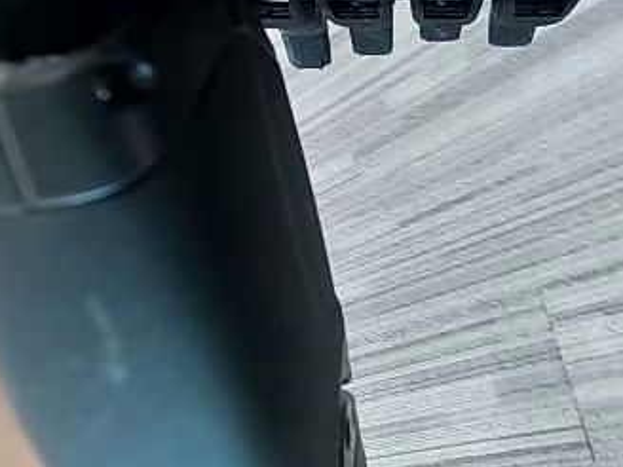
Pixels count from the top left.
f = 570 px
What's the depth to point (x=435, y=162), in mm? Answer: 722 millimetres.
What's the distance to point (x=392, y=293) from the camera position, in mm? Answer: 772 millimetres.
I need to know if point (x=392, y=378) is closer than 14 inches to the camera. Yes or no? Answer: No.
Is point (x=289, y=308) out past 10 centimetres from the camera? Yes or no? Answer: No.
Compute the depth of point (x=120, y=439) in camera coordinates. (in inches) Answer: 2.7 inches.
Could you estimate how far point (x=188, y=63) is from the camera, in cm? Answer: 5.6 centimetres.
